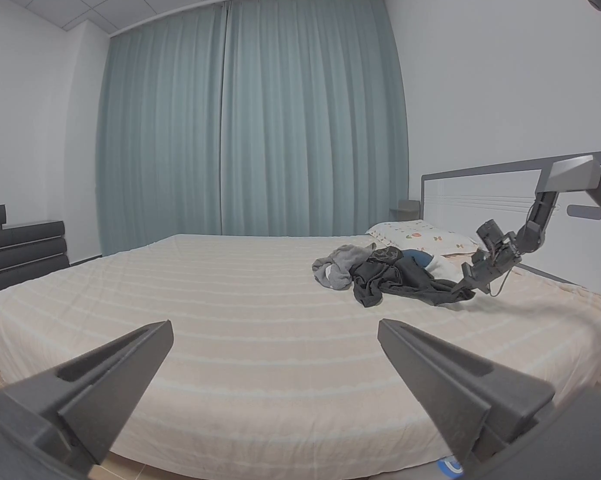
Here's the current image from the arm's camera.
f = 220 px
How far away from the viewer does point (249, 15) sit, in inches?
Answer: Approximately 60.2in
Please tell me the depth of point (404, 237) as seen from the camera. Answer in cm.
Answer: Approximately 113.4cm
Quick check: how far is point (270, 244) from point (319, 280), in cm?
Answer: Approximately 68.4cm
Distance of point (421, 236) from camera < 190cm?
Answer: Yes
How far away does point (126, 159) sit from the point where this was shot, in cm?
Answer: Approximately 181.7cm
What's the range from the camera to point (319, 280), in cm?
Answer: Approximately 79.4cm
